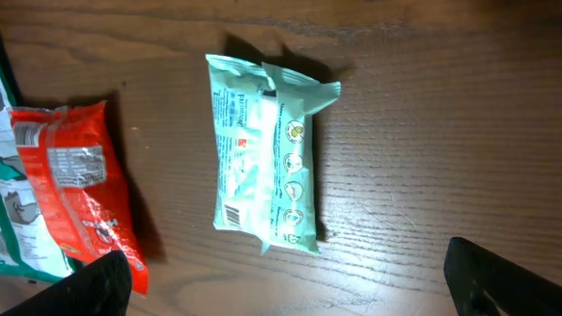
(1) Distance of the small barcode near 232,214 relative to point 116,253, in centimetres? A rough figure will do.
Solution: Approx. 13 centimetres
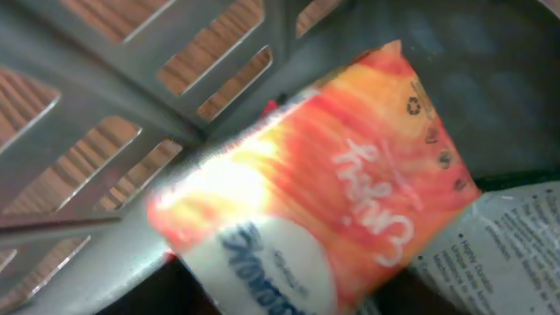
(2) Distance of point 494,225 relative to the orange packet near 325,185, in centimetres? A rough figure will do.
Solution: Approx. 7 centimetres
